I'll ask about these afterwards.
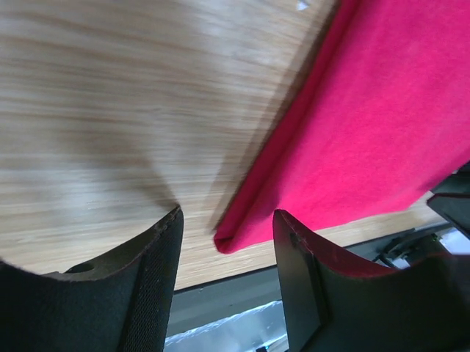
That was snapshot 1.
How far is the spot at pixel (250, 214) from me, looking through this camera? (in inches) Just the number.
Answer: 6.1
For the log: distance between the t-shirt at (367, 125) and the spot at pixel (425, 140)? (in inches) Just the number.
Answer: 2.5
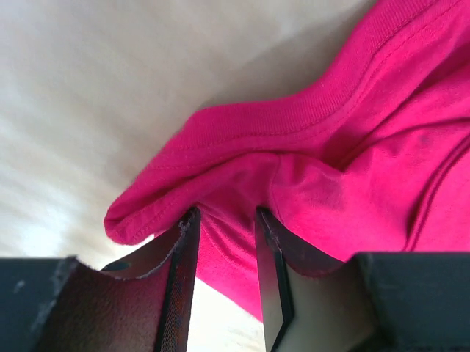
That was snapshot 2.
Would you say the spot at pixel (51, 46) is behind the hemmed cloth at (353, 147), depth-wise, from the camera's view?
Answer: no
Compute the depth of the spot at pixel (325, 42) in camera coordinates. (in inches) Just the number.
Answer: 4.4
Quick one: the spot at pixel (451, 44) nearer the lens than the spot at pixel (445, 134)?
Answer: yes
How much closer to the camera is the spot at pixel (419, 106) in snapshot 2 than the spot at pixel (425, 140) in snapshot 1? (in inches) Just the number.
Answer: 2.0
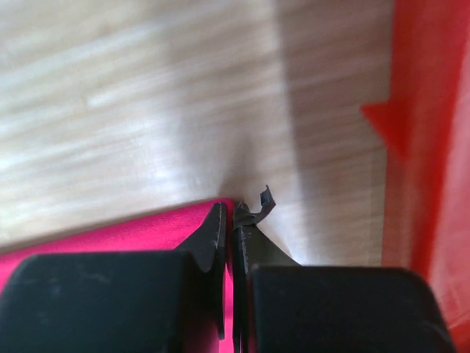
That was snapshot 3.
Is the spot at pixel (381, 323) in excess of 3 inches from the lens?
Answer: no
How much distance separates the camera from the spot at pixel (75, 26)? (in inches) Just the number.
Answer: 4.4
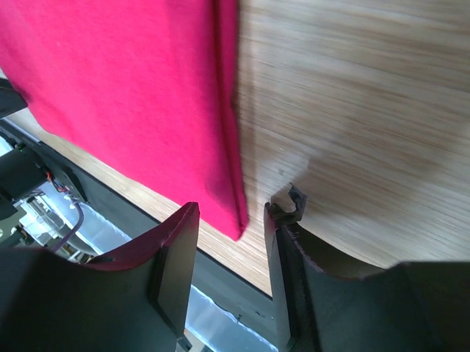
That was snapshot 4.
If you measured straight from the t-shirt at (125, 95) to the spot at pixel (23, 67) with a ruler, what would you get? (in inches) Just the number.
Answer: 4.8
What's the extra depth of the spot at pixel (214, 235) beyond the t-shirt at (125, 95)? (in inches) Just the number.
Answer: 3.0
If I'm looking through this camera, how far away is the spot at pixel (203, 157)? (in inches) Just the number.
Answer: 5.5
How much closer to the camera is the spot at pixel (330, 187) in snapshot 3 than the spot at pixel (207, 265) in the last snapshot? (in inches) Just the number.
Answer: 5.3
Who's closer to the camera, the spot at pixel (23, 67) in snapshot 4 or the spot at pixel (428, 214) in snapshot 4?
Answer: spot at pixel (428, 214) in snapshot 4
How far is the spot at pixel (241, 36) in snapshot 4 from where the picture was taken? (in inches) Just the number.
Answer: 3.7
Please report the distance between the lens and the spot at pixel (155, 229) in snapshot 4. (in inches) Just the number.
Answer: 4.2
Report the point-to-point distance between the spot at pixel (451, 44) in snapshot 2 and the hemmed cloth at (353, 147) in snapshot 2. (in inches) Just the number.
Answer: 2.1
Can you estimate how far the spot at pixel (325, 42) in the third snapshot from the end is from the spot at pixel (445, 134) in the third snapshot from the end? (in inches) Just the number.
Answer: 3.0
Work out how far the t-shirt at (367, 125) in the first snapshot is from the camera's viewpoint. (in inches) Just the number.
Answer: 5.6
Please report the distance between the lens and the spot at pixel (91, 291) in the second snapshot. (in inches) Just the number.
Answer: 1.5
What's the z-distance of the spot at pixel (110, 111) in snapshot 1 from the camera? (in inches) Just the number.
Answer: 3.6
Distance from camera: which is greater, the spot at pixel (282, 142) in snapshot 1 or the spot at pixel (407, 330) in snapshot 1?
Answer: spot at pixel (282, 142) in snapshot 1
